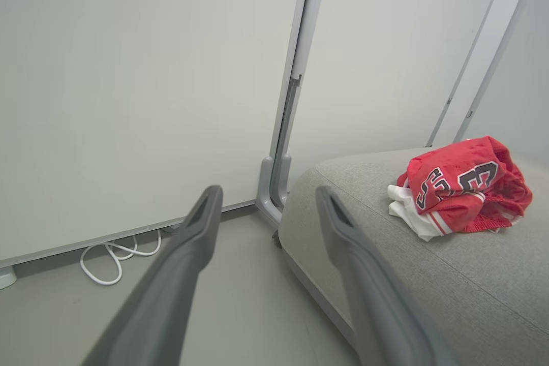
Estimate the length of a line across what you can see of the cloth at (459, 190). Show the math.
True size ≈ 21.2 cm
Endpoints: (389, 209), (522, 175)
Size in the image = √((522 - 389)² + (209 - 175)²) = 137 px
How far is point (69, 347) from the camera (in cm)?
45.0
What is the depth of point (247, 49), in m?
0.607
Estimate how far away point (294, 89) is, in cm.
74.6
